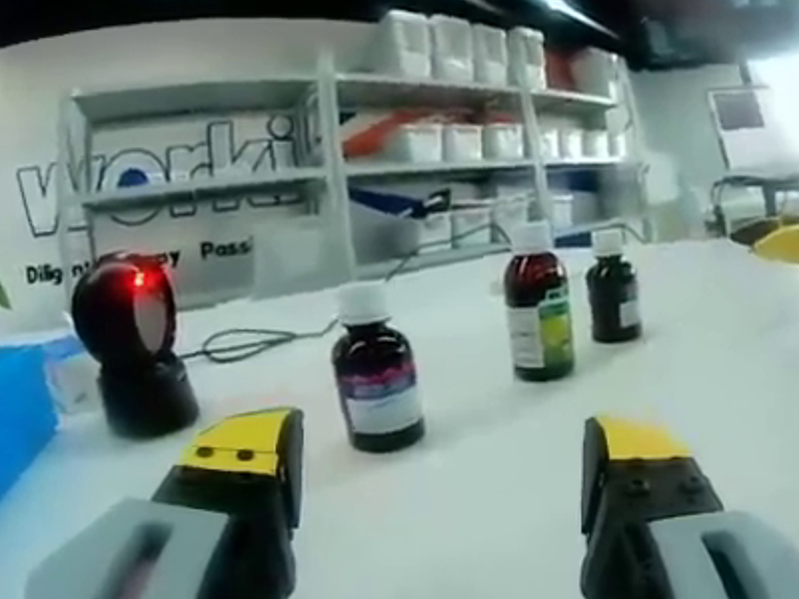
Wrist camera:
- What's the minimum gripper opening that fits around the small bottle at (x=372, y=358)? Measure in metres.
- 0.043 m
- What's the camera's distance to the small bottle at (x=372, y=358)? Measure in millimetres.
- 221 mm
